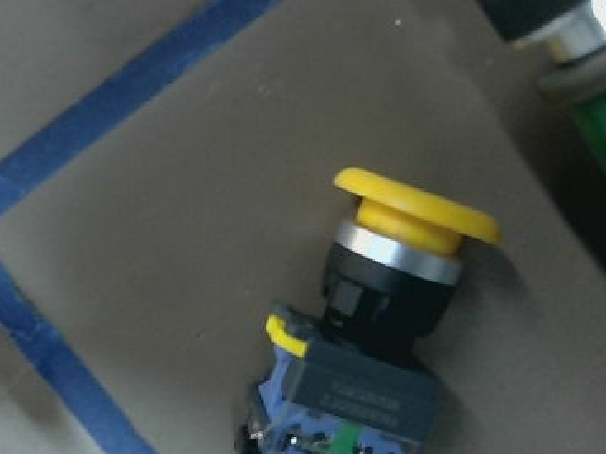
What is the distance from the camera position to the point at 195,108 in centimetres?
18.3

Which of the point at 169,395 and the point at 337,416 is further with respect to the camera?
the point at 169,395

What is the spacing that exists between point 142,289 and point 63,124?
4.4cm

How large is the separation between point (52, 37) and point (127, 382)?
0.278ft

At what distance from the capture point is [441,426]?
0.206m

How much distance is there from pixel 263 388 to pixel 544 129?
9.7 cm

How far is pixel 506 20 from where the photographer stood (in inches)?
5.34

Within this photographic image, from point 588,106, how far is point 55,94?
113mm

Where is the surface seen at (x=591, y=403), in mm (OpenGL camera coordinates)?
(78, -48, -215)

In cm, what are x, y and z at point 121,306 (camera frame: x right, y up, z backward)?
(-4.4, -1.9, -18.3)

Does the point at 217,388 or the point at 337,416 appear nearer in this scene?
the point at 337,416

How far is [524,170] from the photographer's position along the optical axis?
204 mm

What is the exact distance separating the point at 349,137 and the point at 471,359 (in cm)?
6.7

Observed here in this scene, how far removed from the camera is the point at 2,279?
0.577 feet

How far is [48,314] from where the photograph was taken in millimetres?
179

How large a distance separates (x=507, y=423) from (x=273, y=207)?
3.42 inches

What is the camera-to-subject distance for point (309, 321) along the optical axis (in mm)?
180

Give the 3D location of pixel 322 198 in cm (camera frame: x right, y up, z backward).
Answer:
(0.5, 0.7, -19.3)

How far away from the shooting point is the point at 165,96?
0.181 metres

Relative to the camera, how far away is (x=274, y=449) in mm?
167
